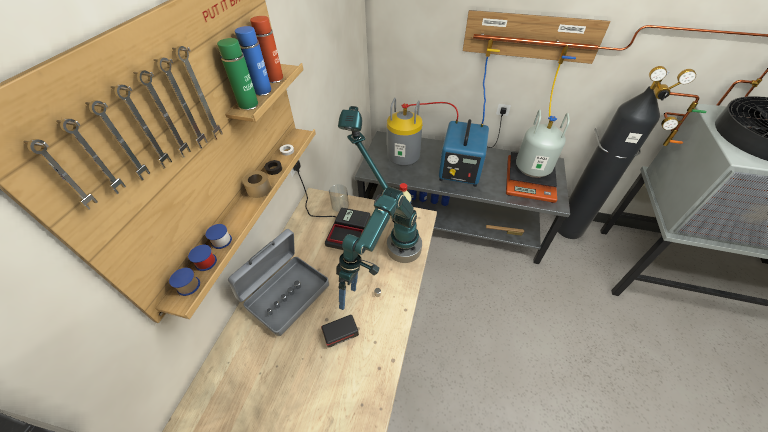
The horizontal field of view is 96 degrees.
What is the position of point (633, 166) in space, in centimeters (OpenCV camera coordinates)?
(167.2, -33.2, 232.8)

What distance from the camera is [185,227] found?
95.6 cm

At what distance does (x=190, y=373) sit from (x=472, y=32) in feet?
6.907

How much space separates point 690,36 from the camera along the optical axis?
5.716 ft

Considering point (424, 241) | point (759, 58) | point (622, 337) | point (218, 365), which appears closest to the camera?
point (218, 365)

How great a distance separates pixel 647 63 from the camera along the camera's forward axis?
6.154ft

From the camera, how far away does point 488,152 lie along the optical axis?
8.080 ft

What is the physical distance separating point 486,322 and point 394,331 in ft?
3.836

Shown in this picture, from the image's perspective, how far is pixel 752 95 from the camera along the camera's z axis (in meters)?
1.855

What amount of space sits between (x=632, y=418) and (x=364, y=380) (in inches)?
64.33

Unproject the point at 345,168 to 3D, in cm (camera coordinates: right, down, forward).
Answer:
(-25.0, -30.8, 225.2)

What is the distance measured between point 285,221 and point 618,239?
2456 mm

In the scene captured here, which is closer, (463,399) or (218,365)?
(218,365)

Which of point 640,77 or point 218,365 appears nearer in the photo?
point 218,365

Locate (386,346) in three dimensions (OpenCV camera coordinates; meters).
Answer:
(0.009, 0.451, 1.200)

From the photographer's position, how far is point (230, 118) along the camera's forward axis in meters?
1.052

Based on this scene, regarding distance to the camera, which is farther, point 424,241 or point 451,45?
point 451,45

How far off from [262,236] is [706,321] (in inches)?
106.18

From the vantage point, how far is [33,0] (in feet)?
1.838

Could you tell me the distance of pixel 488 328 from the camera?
85.45 inches

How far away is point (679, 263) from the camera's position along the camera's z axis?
8.106 feet

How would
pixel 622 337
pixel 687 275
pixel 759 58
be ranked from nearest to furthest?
pixel 759 58 < pixel 622 337 < pixel 687 275

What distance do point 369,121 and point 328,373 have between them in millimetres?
1897
